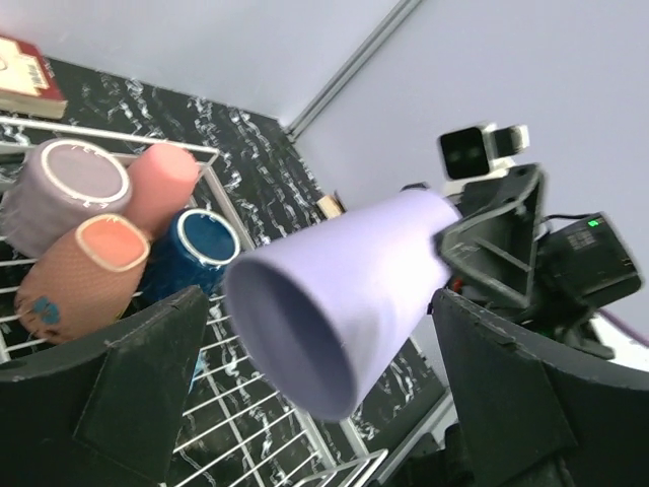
Operator: What's the camera depth reading for the terracotta cup at <77, 289>? [metres]
Robot: ~0.295 m
Operator: Need to know: does aligning with the terracotta cup at <77, 289> require a leftward move of the jaws?
Robot: yes
Operator: Could you estimate how far the dark blue cup at <193, 254> is from the fingertips of the gripper? [metres]
Robot: ~0.260 m
Operator: Looking at this frame, how far are the fingertips from the rack at <316, 469>? [metres]
Robot: ~0.429 m
